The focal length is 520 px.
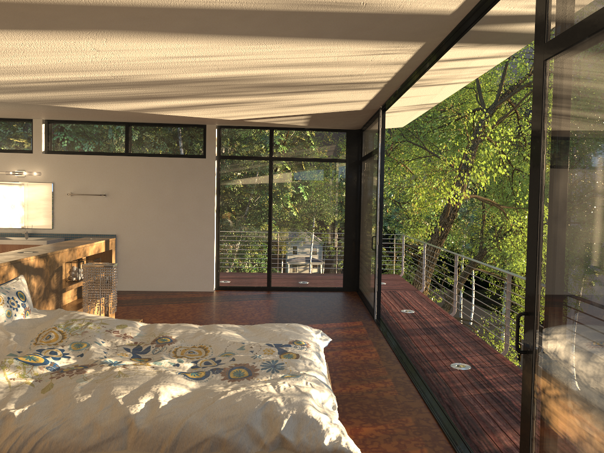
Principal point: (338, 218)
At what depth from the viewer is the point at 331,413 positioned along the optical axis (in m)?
2.30

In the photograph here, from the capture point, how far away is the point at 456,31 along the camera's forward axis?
3208mm

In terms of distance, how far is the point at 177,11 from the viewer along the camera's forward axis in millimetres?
2314

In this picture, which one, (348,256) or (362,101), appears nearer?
(362,101)

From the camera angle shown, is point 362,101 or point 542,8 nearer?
point 542,8

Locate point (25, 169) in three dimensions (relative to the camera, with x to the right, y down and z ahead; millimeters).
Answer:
(-4507, -708, 7512)

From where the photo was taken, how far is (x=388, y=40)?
10.6ft

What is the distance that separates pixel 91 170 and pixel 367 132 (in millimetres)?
4043

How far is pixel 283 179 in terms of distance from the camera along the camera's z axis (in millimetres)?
7911

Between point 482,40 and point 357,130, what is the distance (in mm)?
4423

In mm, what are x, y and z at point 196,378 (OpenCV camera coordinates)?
(-664, 744, 2430)

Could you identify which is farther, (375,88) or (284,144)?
(284,144)

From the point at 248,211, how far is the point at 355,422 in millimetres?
4974

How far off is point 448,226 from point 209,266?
5553 millimetres

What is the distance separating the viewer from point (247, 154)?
25.8ft

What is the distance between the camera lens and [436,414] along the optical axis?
3484 millimetres

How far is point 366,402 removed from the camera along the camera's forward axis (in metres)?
3.68

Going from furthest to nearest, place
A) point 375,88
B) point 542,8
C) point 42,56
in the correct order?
1. point 375,88
2. point 42,56
3. point 542,8

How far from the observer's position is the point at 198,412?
6.74 feet

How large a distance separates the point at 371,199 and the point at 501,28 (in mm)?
3524

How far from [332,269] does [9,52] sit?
5.90 m

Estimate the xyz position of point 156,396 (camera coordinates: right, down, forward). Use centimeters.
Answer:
(-75, 73, 215)

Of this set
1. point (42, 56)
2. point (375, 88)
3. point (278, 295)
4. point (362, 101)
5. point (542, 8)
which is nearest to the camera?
point (542, 8)
